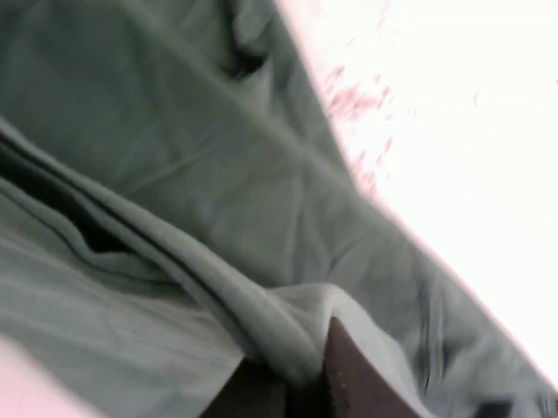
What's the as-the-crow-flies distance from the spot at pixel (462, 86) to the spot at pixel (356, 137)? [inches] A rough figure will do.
4 inches.
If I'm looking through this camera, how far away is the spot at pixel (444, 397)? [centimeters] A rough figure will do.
34 centimeters.
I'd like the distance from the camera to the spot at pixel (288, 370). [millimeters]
90 millimeters.
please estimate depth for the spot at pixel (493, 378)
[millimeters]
352 millimeters.
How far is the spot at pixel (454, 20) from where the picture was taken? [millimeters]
378 millimeters.
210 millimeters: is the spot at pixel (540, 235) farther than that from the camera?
Yes.
